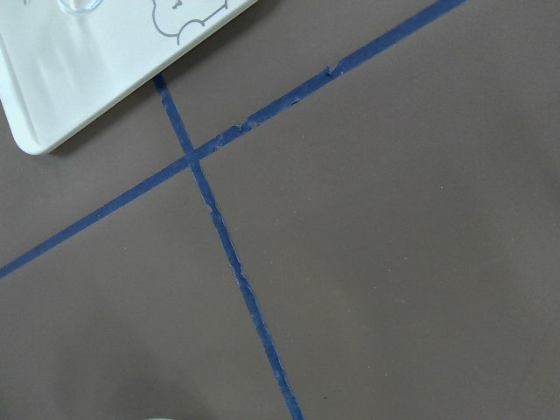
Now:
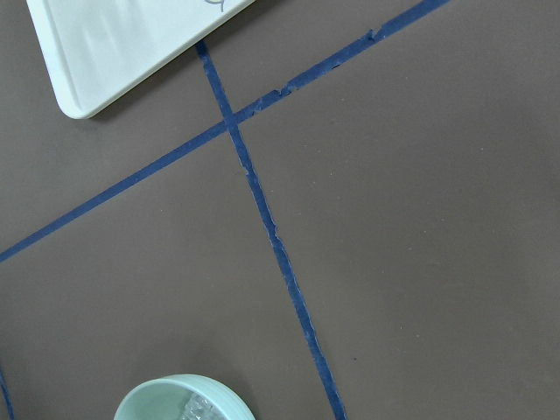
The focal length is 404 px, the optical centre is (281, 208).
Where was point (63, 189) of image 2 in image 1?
[24, 226]
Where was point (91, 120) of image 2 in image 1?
[49, 155]
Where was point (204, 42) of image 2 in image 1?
[161, 76]
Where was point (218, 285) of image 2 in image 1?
[186, 324]
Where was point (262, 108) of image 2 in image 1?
[222, 144]
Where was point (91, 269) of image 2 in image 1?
[57, 307]
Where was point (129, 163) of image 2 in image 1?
[91, 199]
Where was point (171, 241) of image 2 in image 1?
[137, 279]
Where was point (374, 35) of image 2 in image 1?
[331, 71]
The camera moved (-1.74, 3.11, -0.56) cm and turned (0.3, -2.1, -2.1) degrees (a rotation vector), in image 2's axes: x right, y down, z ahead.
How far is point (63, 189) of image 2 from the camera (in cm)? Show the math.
Same point in image 1: (24, 226)
Lens distortion: small
Corrected for the turn = (24, 226) rotated by (-0.3, 2.1, 2.1) degrees = (44, 219)
Disparity in y = 219 − 189 = 30 px
Pixels from centre = 219 − 208 = 11 px
Depth = (focal length × move down − pixels from centre × move ahead) ÷ disparity = (404 × 3.11 − 11 × (-0.56)) ÷ 30 = (1256.44 − (-6.16)) ÷ 30 = 1262.6 ÷ 30 = 42.1 cm
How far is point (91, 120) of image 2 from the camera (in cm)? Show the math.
Same point in image 1: (49, 155)
Lens distortion: small
Corrected for the turn = (49, 155) rotated by (-0.3, 2.1, 2.1) degrees = (70, 150)
Disparity in y = 150 − 120 = 30 px
Pixels from centre = 150 − 208 = -58 px
Depth = (focal length × move down − pixels from centre × move ahead) ÷ disparity = (404 × 3.11 − (-58) × (-0.56)) ÷ 30 = (1256.44 − 32.48) ÷ 30 = 1223.96 ÷ 30 = 40.8 cm
